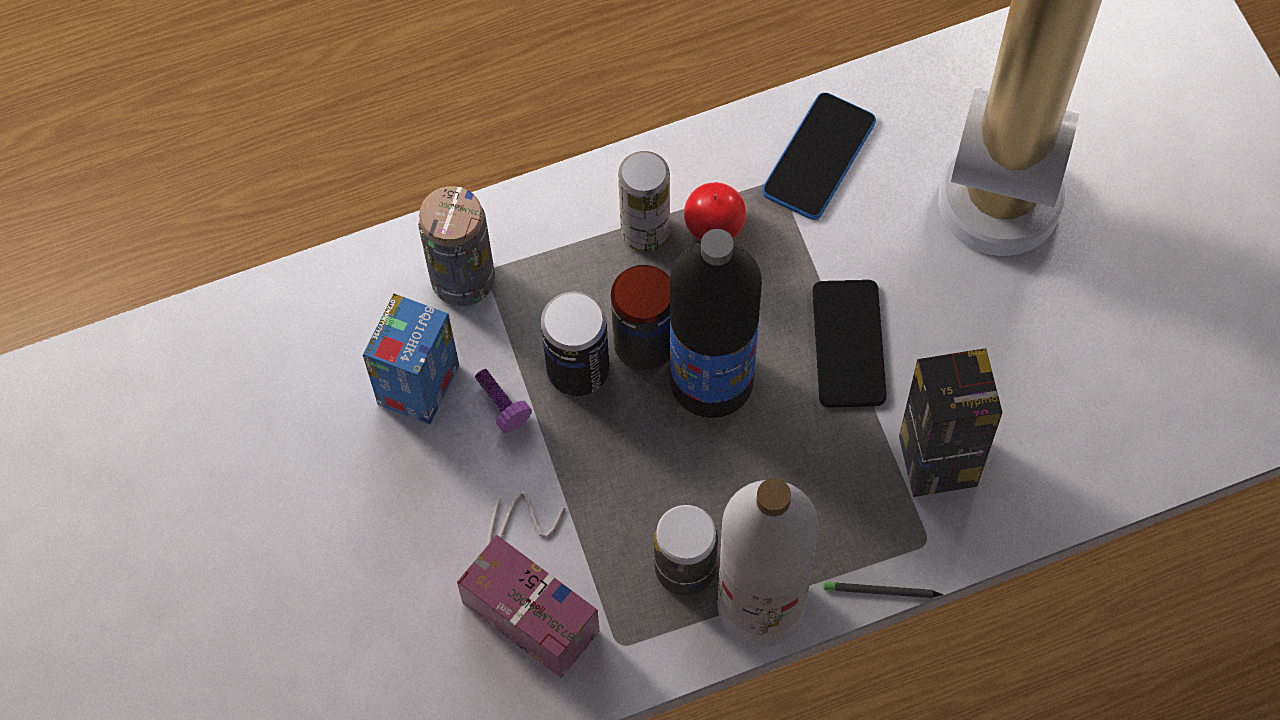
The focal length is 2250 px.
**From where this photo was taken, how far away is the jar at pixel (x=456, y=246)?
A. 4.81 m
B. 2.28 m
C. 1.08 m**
B

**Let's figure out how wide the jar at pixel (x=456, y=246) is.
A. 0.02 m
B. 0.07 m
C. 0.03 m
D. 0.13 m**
B

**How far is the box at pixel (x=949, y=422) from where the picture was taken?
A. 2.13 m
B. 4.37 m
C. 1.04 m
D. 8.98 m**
A

